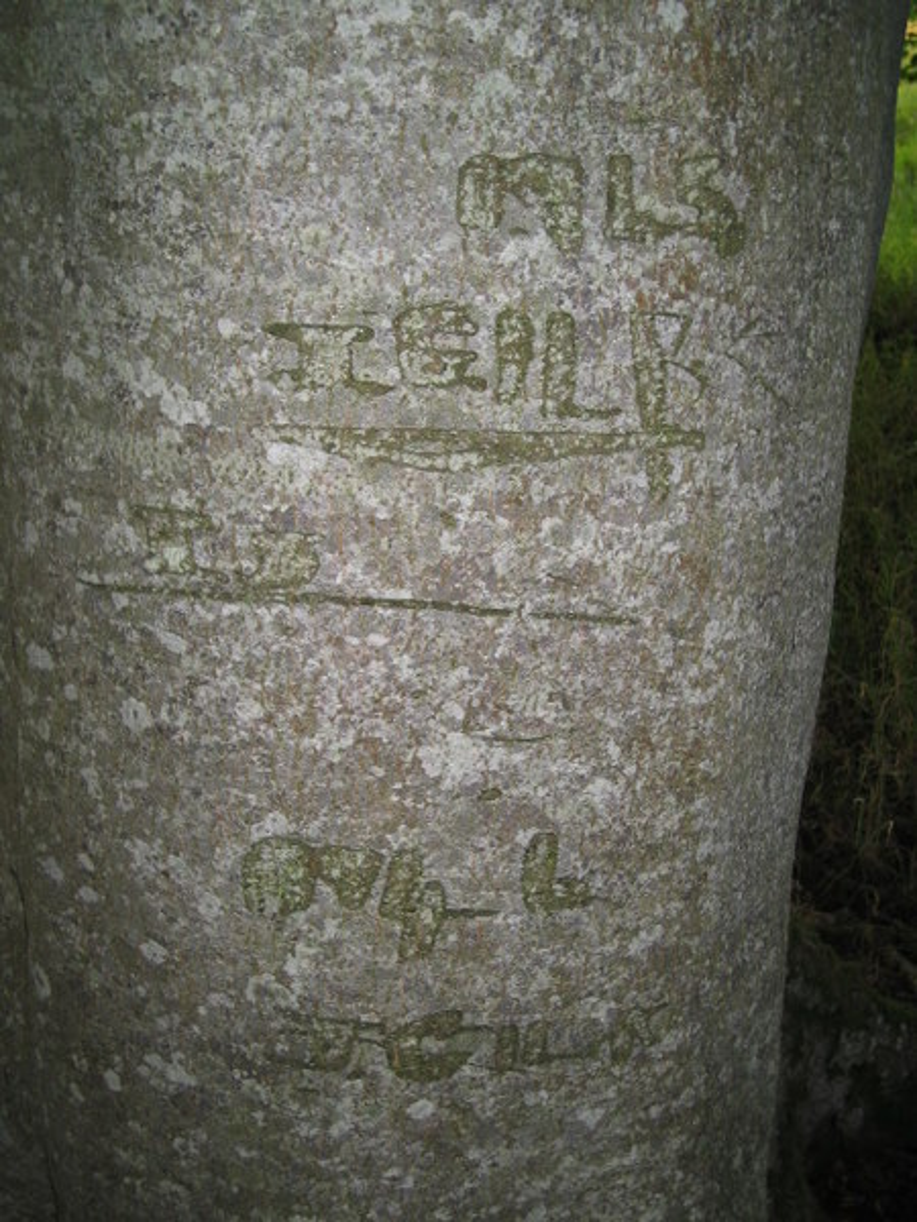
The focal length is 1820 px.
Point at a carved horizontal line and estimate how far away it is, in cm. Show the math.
Pixel: (351, 599)
Edges: (78, 579), (632, 620)
Span in the image = √((632 − 78)² + (620 − 579)²) = 556 px
Real span ≈ 30.2 cm
Depth = focal length × real span / span in the image = 1820 × 30.2 / 556 = 98.9 cm
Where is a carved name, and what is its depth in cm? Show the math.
Pixel: (469, 1043)
Edges: (298, 1051), (661, 1031)
Span in the image = √((661 − 298)² + (1051 − 1031)²) = 364 px
Real span ≈ 21.0 cm
Depth = focal length × real span / span in the image = 1820 × 21.0 / 364 = 105.0 cm
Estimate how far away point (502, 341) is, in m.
0.955
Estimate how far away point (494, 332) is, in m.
0.954
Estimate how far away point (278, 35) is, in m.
0.925
